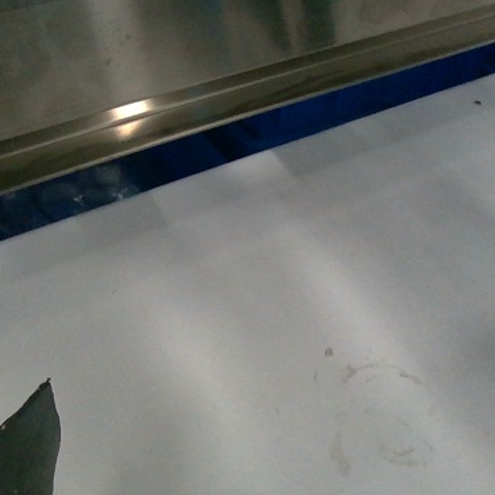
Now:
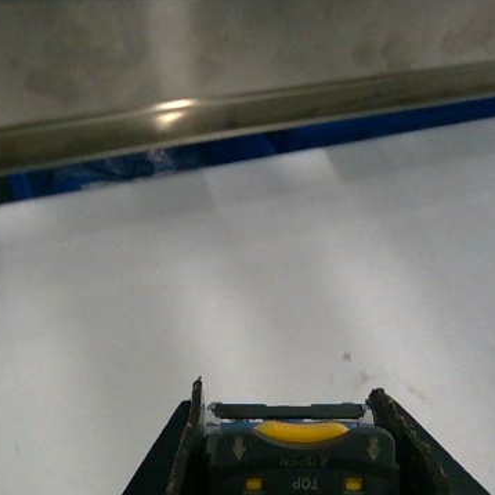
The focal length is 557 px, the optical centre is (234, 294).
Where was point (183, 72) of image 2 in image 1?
[91, 81]
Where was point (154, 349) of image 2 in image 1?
[122, 378]
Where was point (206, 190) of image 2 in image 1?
[156, 208]
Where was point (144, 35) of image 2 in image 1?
[39, 46]
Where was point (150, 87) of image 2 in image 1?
[60, 102]
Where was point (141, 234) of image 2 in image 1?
[94, 264]
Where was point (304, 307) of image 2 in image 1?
[276, 309]
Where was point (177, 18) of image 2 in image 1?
[70, 23]
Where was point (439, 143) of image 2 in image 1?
[389, 124]
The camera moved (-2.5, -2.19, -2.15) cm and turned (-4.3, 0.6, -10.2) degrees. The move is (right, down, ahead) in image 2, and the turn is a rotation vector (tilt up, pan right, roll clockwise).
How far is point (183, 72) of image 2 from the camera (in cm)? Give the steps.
In image 1: (91, 81)
Lens distortion: small
Without the rotation = (91, 81) rotated by (4.3, -0.6, 10.2) degrees = (125, 8)
Parallax in y = 8 - 72 = -64 px
Pixels from centre = 8 - 294 = -286 px
Depth = (focal length * move down - pixels from centre * move ahead) / parallax = (557 * (-2.19) - (-286) * (-2.15)) / (-64) = (-1219.83 - 614.9) / (-64) = -1834.73 / (-64) = 28.7 cm
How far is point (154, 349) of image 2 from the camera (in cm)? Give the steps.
In image 1: (122, 378)
Lens distortion: small
Without the rotation = (122, 378) rotated by (4.3, -0.6, 10.2) degrees = (107, 315)
Parallax in x = 107 - 154 = -47 px
Pixels from centre = 107 - 234 = -127 px
Depth = (focal length * move right - pixels from centre * move ahead) / parallax = (557 * (-2.5) - (-127) * (-2.15)) / (-47) = (-1392.5 - 273.05) / (-47) = -1665.55 / (-47) = 35.4 cm
